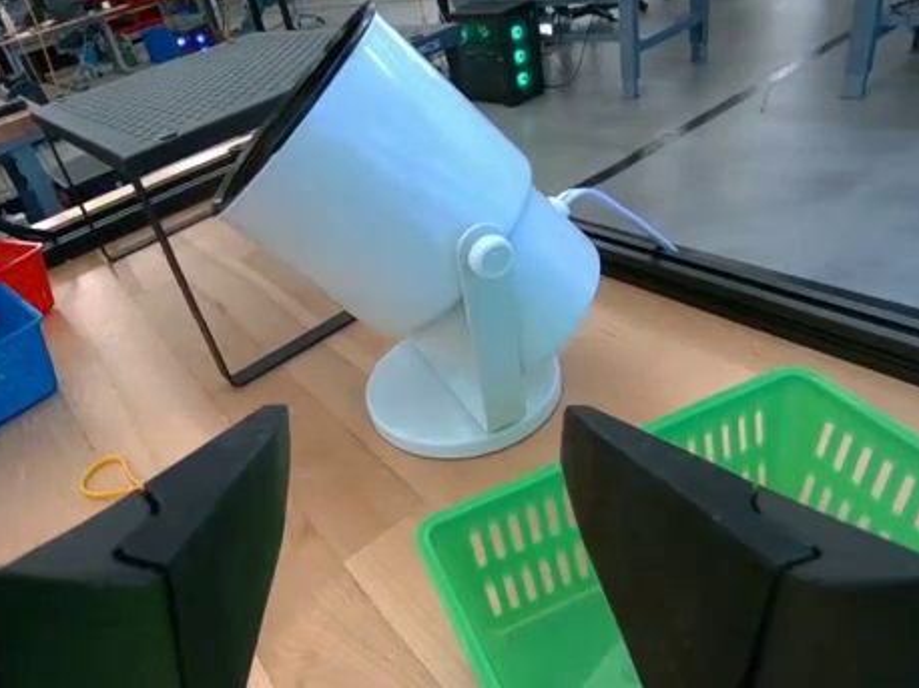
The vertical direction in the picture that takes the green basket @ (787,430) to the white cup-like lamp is up.
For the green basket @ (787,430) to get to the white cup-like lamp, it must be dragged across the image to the left.
